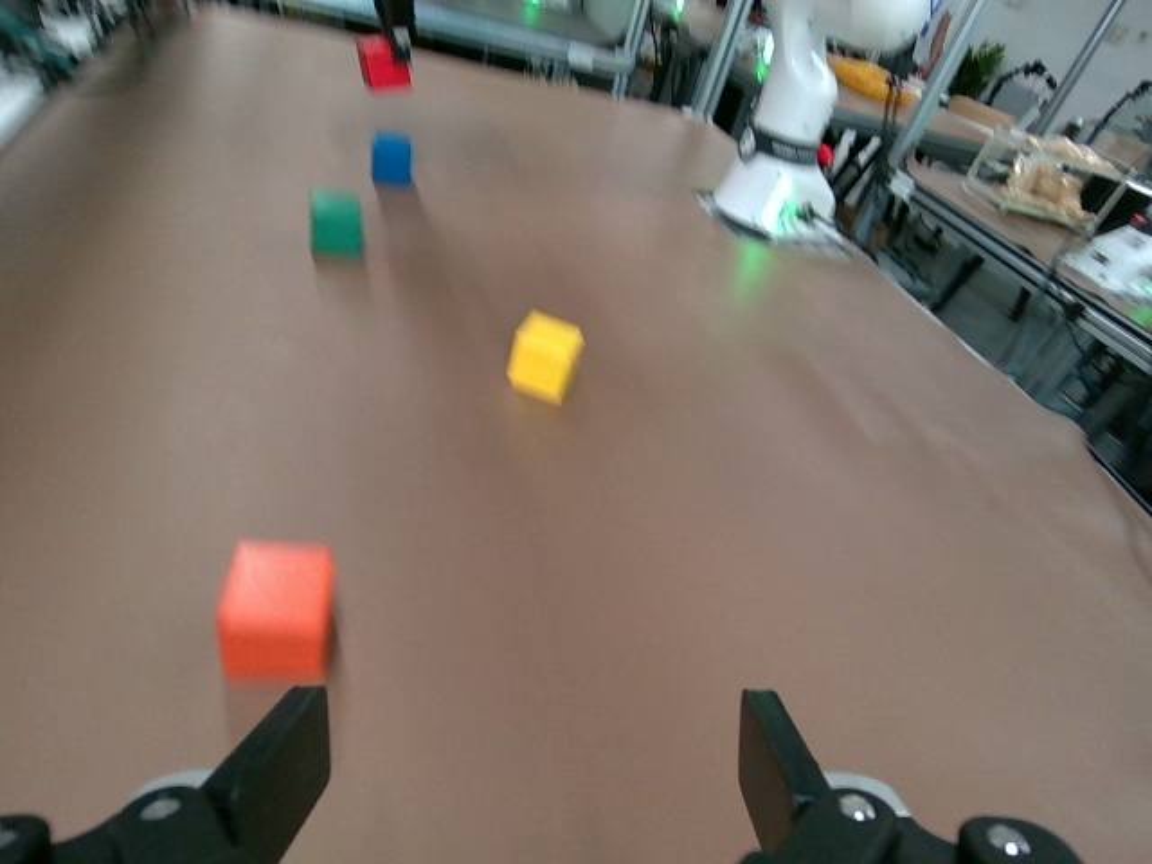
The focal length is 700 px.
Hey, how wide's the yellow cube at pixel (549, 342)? about 58 millimetres
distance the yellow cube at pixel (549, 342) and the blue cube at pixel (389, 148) about 479 millimetres
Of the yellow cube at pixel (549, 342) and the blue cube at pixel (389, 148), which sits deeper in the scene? the blue cube
